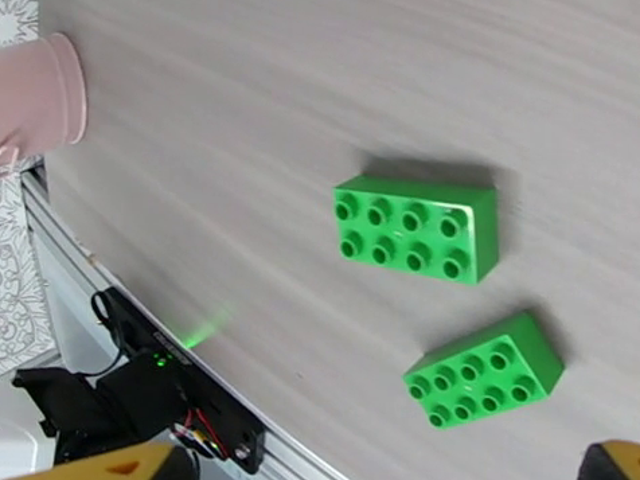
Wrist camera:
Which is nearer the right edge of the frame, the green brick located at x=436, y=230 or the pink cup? the green brick
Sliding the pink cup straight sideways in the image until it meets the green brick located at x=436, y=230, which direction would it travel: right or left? right
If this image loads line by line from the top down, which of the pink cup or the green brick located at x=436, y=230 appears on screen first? the pink cup
